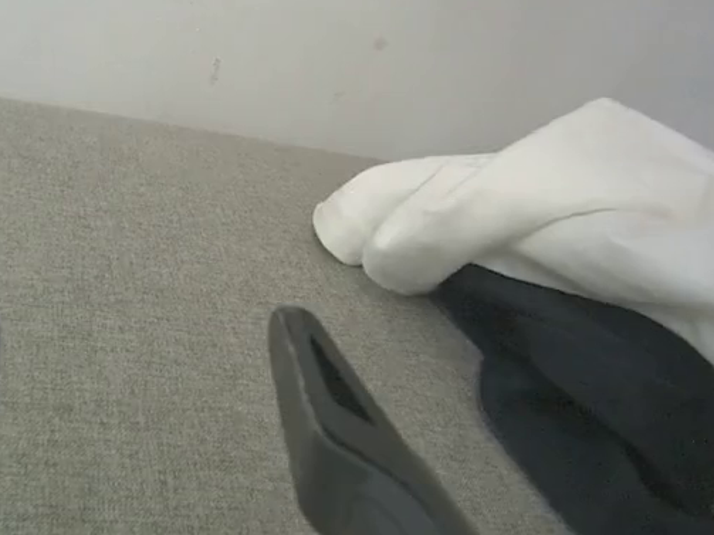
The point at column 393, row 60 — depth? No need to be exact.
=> Somewhere near 0.60 metres.
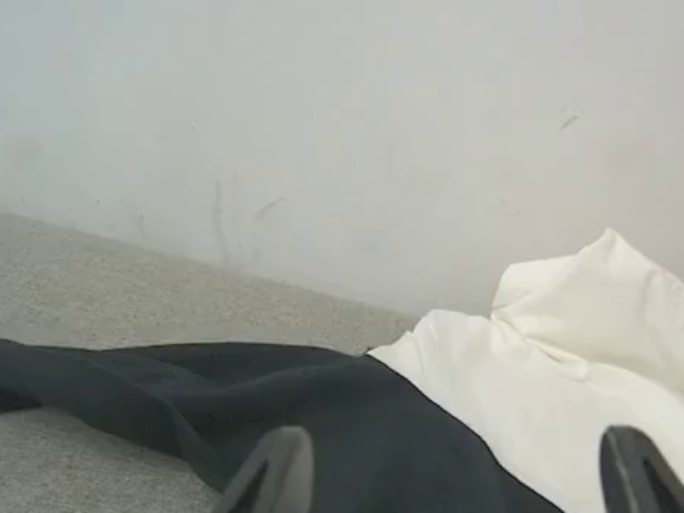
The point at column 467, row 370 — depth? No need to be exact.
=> Somewhere near 0.38 metres.
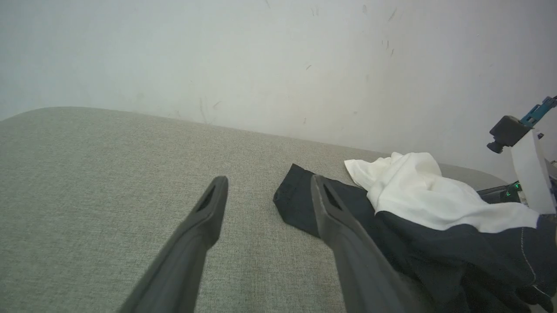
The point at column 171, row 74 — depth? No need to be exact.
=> Somewhere near 0.49 metres.
